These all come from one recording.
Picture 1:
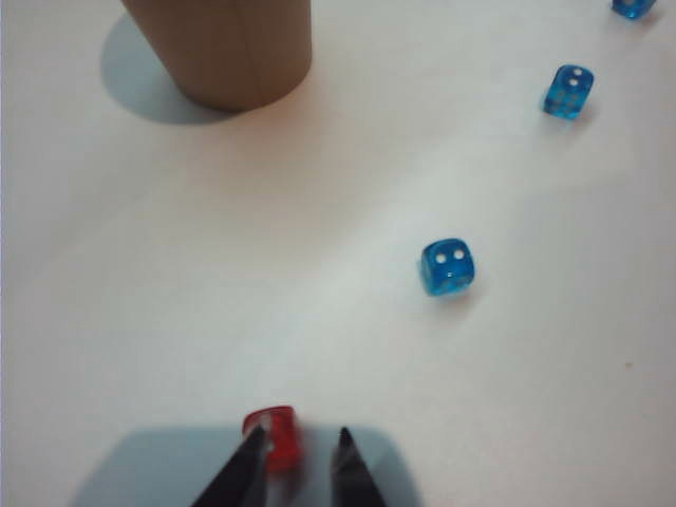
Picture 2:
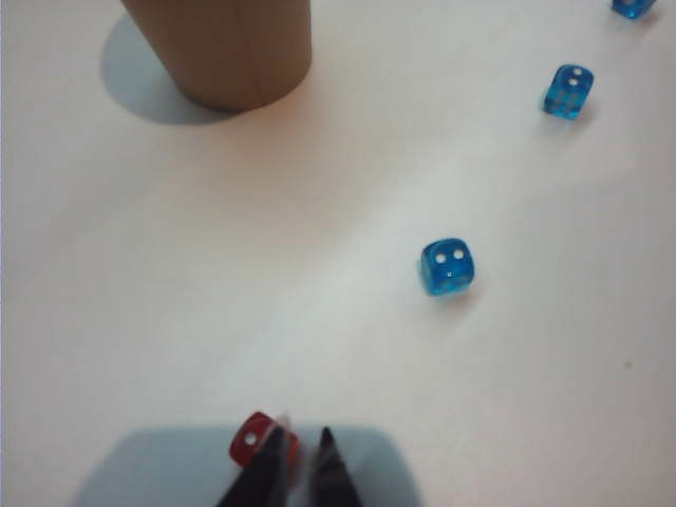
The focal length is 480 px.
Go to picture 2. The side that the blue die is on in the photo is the right.
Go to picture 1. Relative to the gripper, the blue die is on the right.
